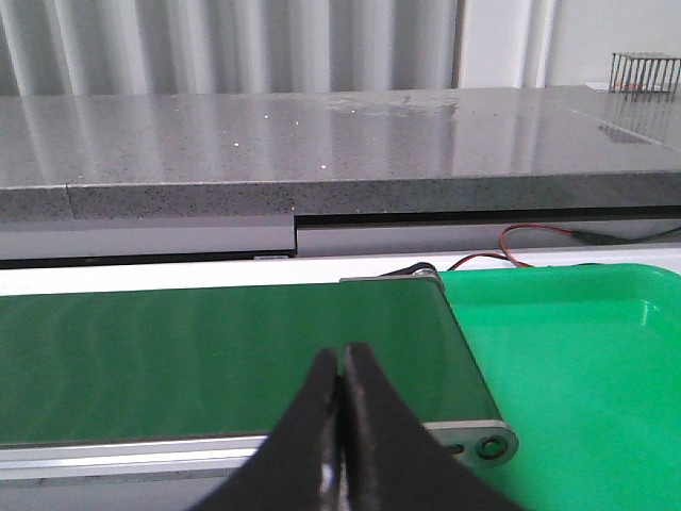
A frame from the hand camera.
How much is the distance from the surface at (378,80) to the surface at (474,36), in m? Answer: 0.200
How far away does the surface at (101,228) sit from the point where this was shot, in m? Answer: 0.557
The surface at (378,80) nearer to the lens than the surface at (450,384)? Return a boolean. Answer: False
whether the surface at (474,36) is farther from the viewer than the surface at (89,234)
Return a boolean. Answer: True
What distance is the surface at (115,221) from the camera at, in m? Answer: 0.555
Has the surface at (29,298) got more than 0.2 m of space between it and the camera? Return a boolean. Answer: True
